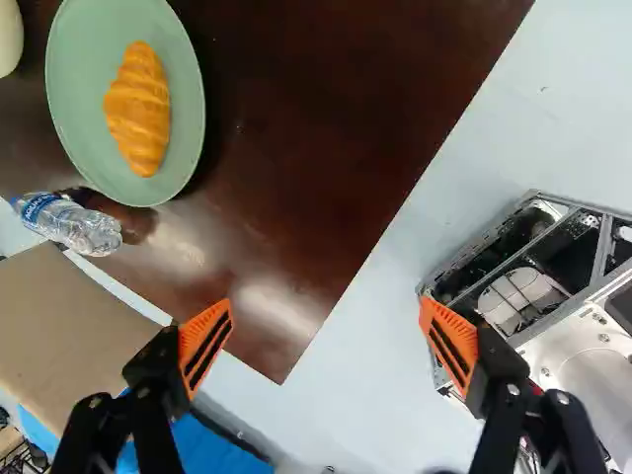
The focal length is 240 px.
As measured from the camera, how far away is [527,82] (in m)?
0.74

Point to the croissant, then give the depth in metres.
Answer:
[137,110], 0.251 metres

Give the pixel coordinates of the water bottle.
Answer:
[75,225]

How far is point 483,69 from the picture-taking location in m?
0.20

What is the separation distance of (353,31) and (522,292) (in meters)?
0.63

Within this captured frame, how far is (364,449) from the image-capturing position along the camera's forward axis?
5.018 feet

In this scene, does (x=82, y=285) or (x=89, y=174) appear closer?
(x=89, y=174)

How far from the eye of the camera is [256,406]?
5.430 ft

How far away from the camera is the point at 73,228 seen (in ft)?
1.06

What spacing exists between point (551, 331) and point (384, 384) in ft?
3.46

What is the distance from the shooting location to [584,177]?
30.87 inches

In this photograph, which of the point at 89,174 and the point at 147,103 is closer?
the point at 147,103

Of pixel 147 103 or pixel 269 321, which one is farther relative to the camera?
pixel 269 321

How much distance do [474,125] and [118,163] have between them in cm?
99.0

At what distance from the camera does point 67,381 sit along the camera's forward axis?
49.3cm

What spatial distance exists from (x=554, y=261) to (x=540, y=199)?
0.913ft

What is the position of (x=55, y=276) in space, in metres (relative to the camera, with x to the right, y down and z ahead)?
(-0.726, 0.083, 0.613)

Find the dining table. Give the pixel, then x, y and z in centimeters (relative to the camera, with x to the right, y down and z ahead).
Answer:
(326, 118), at (0.1, -13.2, 24.5)

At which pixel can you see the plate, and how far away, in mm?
(186,110), 272 mm

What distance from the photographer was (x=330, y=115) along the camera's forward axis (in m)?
0.24

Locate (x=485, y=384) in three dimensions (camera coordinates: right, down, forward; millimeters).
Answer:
(74, 64, 109)
